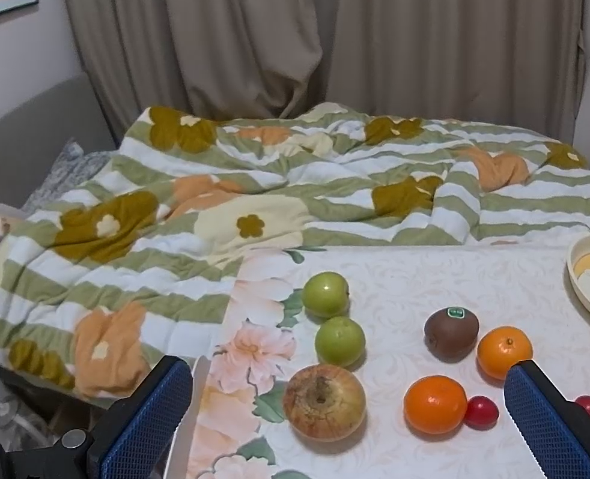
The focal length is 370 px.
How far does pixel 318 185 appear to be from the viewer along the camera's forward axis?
3.301ft

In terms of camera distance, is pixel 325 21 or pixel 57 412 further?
pixel 325 21

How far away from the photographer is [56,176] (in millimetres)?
1132

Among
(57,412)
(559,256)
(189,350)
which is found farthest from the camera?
(57,412)

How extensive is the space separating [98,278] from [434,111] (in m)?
1.41

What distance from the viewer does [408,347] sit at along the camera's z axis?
37.8cm

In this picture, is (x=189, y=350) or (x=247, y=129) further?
(x=247, y=129)

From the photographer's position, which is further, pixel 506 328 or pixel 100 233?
pixel 100 233

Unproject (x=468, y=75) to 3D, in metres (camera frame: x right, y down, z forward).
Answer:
(0.700, -0.704, 1.321)

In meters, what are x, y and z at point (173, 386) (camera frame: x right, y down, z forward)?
(-0.036, 0.041, 0.097)

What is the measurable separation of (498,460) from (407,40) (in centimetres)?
145.8

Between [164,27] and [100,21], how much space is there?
32.4cm

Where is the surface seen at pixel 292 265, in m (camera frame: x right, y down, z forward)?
(-0.004, 0.035, 0.510)

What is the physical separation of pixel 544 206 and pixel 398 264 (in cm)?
65.3

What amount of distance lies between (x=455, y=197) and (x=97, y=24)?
156.9cm

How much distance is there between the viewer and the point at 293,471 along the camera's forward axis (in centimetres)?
28.8

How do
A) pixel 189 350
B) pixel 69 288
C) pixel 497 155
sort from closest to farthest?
1. pixel 189 350
2. pixel 69 288
3. pixel 497 155

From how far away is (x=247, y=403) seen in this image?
1.152 ft

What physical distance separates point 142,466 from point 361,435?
28.2 cm

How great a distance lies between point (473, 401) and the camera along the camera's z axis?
0.951ft

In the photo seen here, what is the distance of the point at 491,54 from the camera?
122.9 centimetres

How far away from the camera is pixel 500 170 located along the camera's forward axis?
0.96m

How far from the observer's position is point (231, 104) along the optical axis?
1.44m
